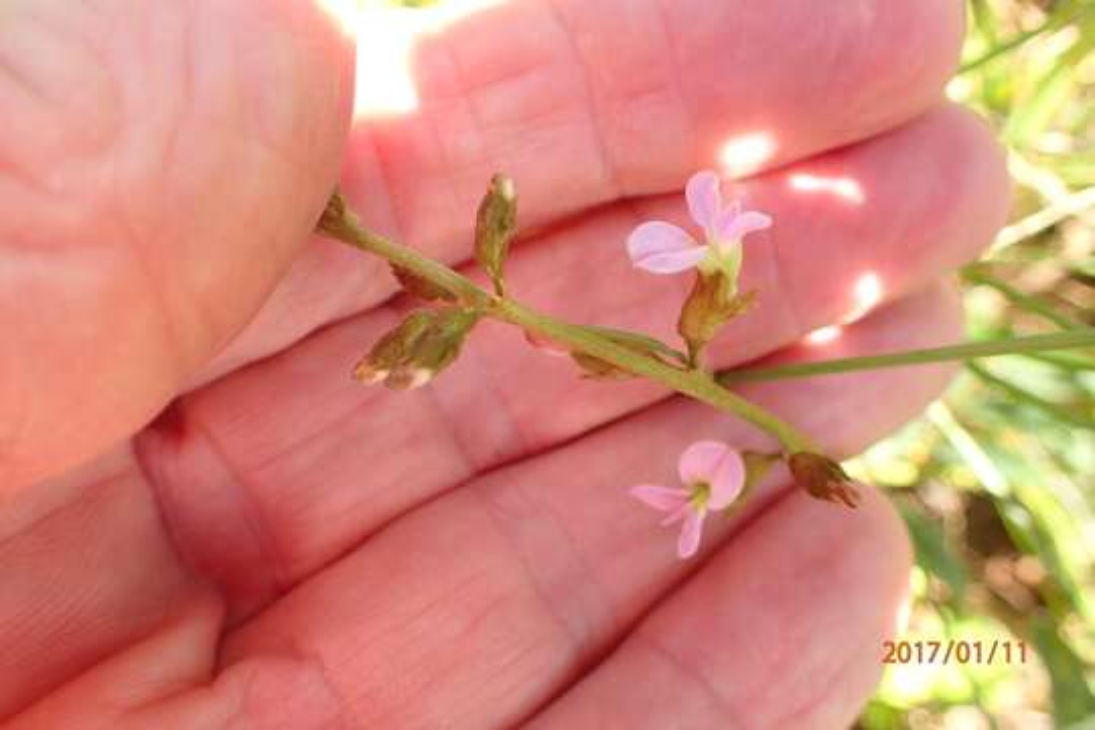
Query: Need depth of the dried flower bud at 416,347 from the camera. A rough figure will do. Say it as you would aloud.
Result: Fifteen centimetres.
Query: So how far away from us is the plant stem at 554,327 in this picture? A rough figure will do. Say it as you would aloud.
Result: Sixteen centimetres.
Query: camera to the pink flower at 684,246 distance pls
A rough figure will do. Say it as you would aloud.
Result: Sixteen centimetres.
Query: At what distance from the camera does point 836,185 appear? A rough figure will do. Say it as you would aloud.
Result: Nineteen centimetres.
Query: Could you estimate how far point 574,282 is from the camera? A rough figure will do. Say it as you would aloud.
Result: Nineteen centimetres.
